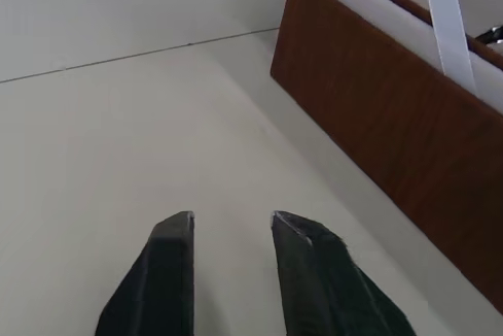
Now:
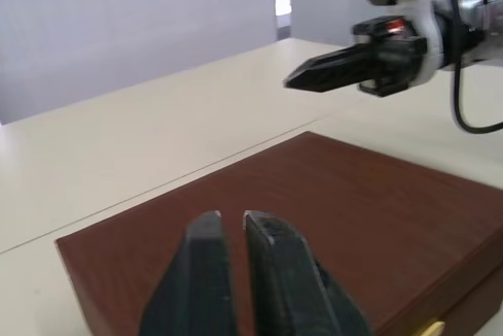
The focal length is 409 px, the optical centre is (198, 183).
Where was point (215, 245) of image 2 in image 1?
on the gripper
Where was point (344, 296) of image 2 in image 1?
on the gripper
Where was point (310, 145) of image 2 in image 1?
out of view
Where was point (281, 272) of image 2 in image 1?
on the gripper
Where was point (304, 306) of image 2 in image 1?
on the gripper
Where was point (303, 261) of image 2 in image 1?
on the gripper
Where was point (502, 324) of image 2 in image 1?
out of view
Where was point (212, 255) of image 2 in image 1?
on the gripper
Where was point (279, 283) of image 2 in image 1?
on the gripper
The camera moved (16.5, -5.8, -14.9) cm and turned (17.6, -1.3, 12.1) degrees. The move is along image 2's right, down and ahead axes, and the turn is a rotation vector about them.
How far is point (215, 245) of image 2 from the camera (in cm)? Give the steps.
In image 1: it moves with the camera, so can't triangulate
Depth ≈ 7.6 cm
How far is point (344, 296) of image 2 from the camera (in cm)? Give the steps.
In image 1: it moves with the camera, so can't triangulate
Depth ≈ 6.6 cm
